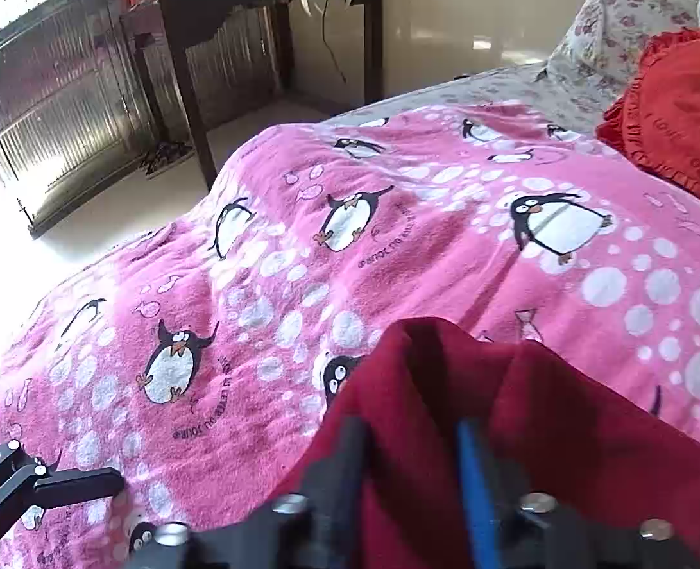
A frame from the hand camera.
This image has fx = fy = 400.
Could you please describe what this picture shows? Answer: A gripper is close to a dark red cloth lying on a pink blanket with penguins, with a red ruffled cushion and part of the room's floor also in view.
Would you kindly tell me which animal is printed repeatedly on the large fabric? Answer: Penguins are printed on it.
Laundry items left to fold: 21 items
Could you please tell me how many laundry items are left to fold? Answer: There are 21 items left to fold.
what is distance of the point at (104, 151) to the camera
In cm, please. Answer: 175.9 cm
